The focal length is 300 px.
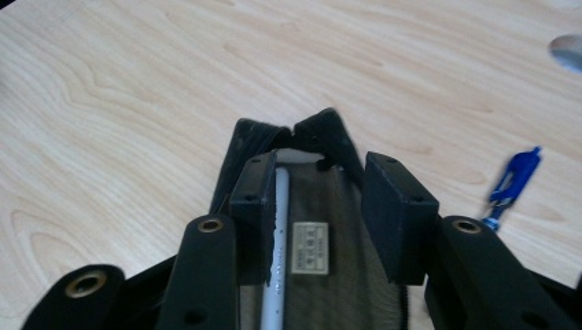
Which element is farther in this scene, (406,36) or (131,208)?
(406,36)

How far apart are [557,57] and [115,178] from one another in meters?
0.398

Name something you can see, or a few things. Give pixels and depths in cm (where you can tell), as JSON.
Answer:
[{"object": "small pale label", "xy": [310, 248], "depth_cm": 19.9}, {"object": "white rod", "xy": [276, 234]}]

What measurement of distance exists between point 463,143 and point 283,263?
16.3 centimetres

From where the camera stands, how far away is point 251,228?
76 mm

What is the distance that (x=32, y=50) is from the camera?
313 millimetres

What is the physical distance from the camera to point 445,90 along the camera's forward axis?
0.833 feet

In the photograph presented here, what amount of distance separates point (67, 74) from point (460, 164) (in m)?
0.364

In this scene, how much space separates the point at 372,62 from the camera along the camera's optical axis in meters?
0.274

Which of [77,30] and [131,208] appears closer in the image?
[131,208]

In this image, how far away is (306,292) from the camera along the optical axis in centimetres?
18.7

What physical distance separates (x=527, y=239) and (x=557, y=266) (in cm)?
2.0

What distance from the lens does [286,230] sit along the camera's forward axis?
20.5 cm

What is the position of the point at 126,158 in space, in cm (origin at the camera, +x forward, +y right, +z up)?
(24.2, -13.3, 0.5)

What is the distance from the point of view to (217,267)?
0.058m

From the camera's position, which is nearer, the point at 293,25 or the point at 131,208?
the point at 131,208

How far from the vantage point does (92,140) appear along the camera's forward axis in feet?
0.828

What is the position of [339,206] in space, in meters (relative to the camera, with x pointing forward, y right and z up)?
(0.212, 0.035, -0.030)
